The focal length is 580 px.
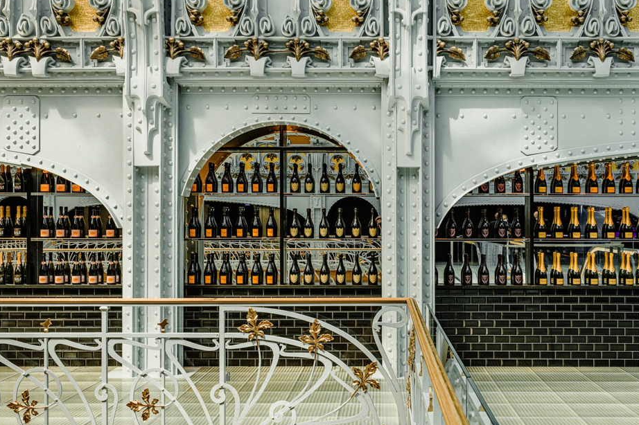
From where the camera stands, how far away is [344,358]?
5.83m

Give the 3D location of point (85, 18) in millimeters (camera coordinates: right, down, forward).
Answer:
(-2148, -1788, 5438)

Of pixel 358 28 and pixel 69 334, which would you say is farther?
pixel 358 28

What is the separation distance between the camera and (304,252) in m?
6.07

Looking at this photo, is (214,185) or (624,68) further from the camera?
(214,185)

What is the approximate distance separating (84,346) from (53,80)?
10.2 ft

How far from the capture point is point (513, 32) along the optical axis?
5183mm

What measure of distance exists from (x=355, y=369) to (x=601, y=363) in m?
3.61

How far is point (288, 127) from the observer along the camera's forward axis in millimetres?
6023

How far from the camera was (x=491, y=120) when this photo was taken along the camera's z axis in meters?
5.36

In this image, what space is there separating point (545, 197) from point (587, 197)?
441 millimetres

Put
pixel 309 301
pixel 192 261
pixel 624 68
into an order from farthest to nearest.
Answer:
pixel 192 261 → pixel 624 68 → pixel 309 301

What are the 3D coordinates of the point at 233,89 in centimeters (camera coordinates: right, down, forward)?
(-80, -115, 546)

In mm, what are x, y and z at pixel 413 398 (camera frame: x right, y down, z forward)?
(469, 929, 2886)

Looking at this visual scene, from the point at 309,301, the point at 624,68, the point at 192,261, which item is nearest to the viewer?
the point at 309,301

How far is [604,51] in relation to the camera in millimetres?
5102

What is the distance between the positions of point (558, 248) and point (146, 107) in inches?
169

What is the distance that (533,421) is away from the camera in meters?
4.17

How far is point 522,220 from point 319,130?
2557mm

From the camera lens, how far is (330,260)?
19.9ft

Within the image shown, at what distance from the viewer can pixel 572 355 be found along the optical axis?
564 centimetres

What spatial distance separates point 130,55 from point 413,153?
2.64 meters
